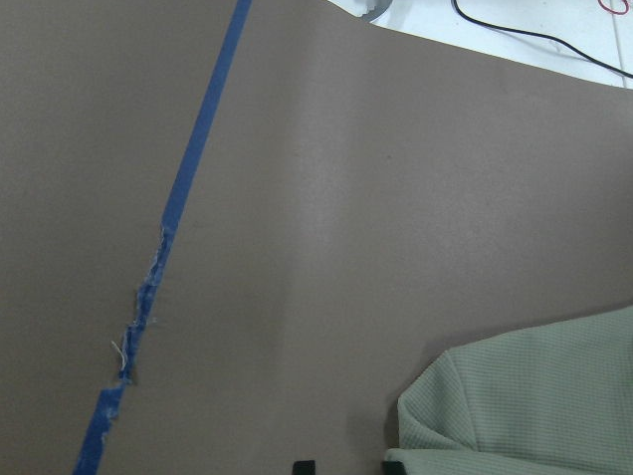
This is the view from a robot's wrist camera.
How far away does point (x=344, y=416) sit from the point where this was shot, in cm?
About 23.4 centimetres
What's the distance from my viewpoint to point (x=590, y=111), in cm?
About 35.2 centimetres
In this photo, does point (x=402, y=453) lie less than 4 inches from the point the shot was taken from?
No
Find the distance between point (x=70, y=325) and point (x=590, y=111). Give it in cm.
About 38.1 centimetres
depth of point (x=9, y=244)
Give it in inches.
About 9.6 inches
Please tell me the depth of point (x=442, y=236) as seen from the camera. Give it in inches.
About 11.3 inches
